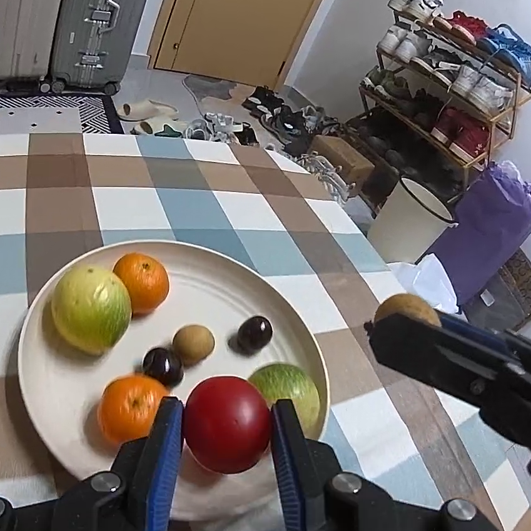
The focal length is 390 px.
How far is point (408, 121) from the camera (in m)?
1.58
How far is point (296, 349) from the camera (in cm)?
33.6
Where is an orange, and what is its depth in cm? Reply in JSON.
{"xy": [142, 283], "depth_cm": 29.4}
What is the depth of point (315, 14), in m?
2.17
